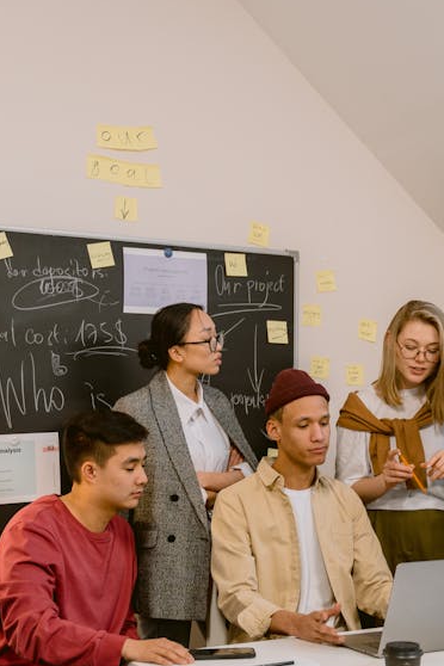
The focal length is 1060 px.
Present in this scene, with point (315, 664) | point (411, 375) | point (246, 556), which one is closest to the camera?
point (315, 664)

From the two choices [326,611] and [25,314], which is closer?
[326,611]

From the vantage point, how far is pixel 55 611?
2391 mm

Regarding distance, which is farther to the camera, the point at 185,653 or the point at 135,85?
the point at 135,85

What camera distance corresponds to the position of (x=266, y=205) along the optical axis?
3670mm

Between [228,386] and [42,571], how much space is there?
1.22 m

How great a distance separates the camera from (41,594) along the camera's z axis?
2397 millimetres

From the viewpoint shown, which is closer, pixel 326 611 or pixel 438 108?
pixel 326 611

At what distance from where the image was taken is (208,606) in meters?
2.98

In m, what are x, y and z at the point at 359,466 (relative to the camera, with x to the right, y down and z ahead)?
(0.40, 0.38, 3.02)

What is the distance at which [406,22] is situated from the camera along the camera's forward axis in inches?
132

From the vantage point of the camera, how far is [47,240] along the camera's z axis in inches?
129

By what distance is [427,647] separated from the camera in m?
2.20

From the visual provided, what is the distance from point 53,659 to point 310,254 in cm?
187

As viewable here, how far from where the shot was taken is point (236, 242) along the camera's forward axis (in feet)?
11.8

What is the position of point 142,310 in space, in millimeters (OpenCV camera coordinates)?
(-248, -66, 3403)

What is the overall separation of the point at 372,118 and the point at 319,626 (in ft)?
6.62

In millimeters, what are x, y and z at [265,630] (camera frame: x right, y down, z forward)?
(100, 698, 2438)

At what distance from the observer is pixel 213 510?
9.24 feet

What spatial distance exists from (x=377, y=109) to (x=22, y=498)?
1.77 m

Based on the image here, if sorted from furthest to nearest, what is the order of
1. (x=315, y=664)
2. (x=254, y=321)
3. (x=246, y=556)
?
(x=254, y=321)
(x=246, y=556)
(x=315, y=664)

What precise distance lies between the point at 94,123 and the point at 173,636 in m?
1.58

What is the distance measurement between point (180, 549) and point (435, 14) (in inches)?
69.2
